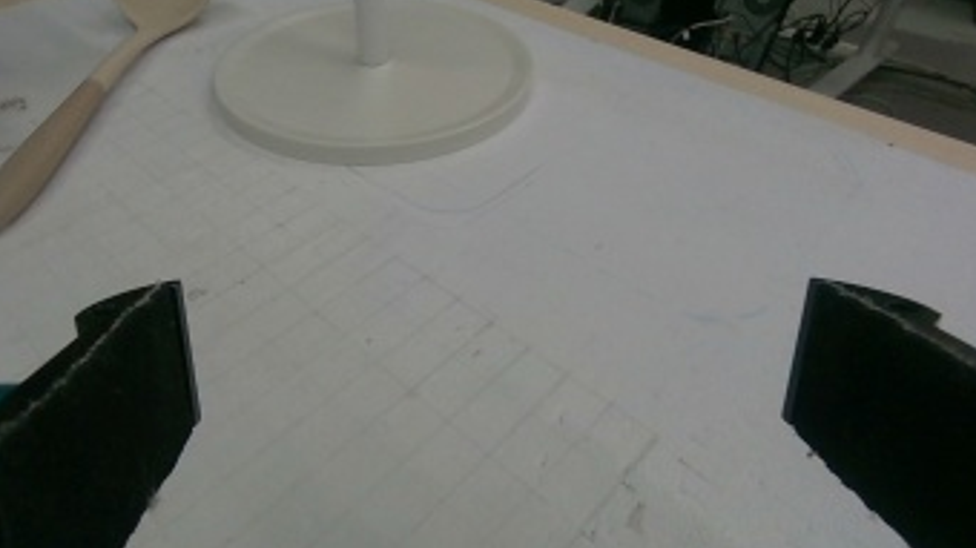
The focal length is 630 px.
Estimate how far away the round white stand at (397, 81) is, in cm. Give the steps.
Actual size ≈ 19.7 cm
Edges: (216, 81), (529, 81)
Size in the image = 529 − 216 = 313 px
Distance = focal length × actual size / size in the image = 630 × 19.7 / 313 = 39.7 cm
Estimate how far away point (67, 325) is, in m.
0.264
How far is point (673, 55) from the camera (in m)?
0.438
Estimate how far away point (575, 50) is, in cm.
44.7
